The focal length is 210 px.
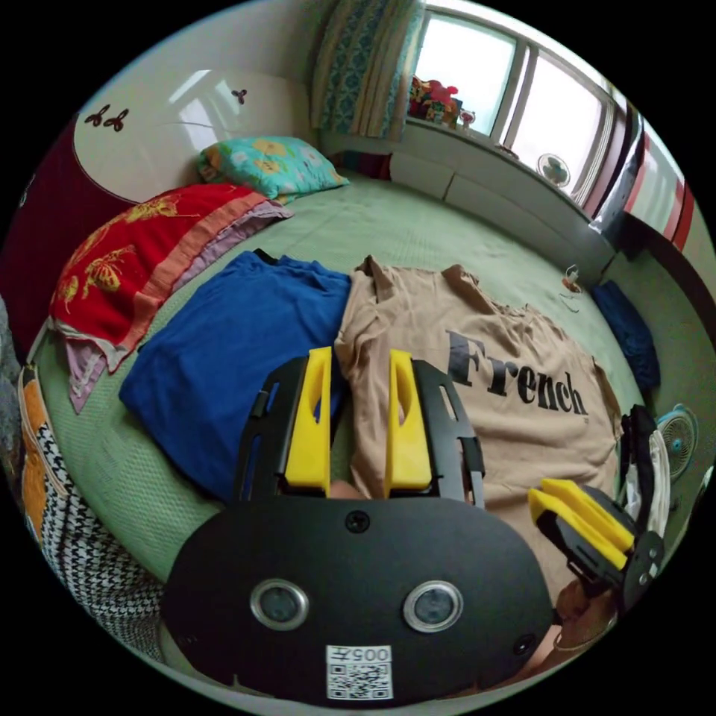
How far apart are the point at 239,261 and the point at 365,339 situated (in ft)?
0.848

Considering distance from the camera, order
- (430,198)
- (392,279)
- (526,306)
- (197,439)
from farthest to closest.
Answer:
(430,198)
(526,306)
(392,279)
(197,439)

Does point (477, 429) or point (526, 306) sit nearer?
point (477, 429)

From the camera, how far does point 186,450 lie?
0.149m

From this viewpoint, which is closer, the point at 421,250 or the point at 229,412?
the point at 229,412

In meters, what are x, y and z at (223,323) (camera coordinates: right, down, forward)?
(-0.163, -0.045, 0.212)

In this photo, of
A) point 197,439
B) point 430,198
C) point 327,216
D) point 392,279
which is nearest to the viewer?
point 197,439

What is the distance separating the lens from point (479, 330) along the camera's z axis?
316 mm

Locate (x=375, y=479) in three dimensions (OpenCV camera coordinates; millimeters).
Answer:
(12, 107, 173)

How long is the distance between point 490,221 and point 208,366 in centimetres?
152.4

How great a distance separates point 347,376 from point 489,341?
25.4cm

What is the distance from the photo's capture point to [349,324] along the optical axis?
19.9cm

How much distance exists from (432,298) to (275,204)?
470mm

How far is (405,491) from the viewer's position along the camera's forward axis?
6.2 centimetres

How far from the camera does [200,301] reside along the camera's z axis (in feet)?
0.704

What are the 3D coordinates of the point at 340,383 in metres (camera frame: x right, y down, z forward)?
(-0.022, 0.022, 0.208)

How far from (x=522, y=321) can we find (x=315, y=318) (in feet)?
1.290

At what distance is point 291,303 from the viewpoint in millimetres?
251

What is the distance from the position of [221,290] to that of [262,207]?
0.319m

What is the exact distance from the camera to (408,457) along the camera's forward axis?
68 mm

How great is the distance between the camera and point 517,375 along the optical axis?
276 millimetres

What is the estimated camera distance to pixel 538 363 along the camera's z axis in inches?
12.03

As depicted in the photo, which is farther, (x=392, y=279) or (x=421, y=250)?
(x=421, y=250)
